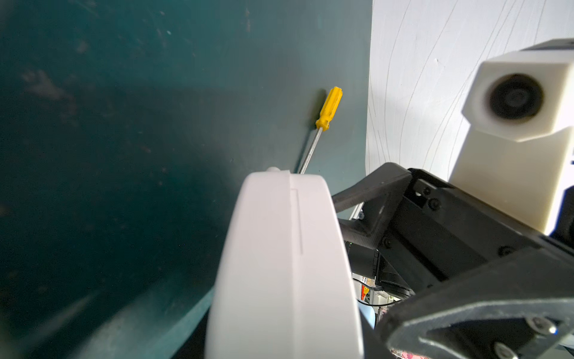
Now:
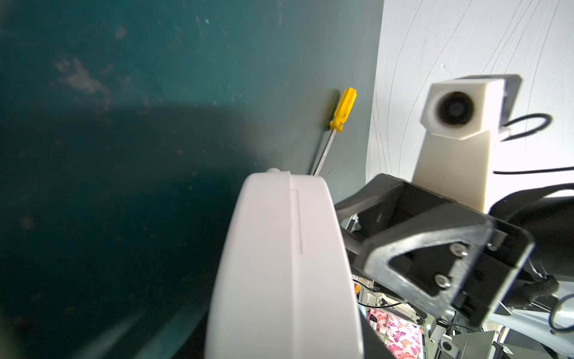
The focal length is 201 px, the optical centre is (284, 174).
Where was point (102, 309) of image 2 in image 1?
[76, 291]
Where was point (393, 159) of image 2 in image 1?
[393, 158]
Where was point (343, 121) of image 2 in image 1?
[328, 119]
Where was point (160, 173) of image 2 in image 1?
[128, 169]
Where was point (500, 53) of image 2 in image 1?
[494, 44]
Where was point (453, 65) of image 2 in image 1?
[447, 59]
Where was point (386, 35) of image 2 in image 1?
[378, 34]
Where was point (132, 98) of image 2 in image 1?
[96, 103]
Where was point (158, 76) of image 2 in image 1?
[121, 82]
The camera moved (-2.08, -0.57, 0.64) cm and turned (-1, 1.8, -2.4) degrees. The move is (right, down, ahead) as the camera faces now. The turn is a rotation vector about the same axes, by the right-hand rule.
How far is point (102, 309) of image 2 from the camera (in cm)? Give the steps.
Match in image 1: (76, 291)
Lens distortion: small, but non-square pixels can throw off triangulation
Depth by eye: about 6.5 cm
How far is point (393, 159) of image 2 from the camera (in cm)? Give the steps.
Match in image 1: (393, 158)
Lens distortion: small
Corrected for the turn = (393, 158) rotated by (1, -1.8, 2.4) degrees = (386, 159)
Shift in x = 386 - 393 = -7 px, too small to triangulate
Depth by eye: about 60.2 cm
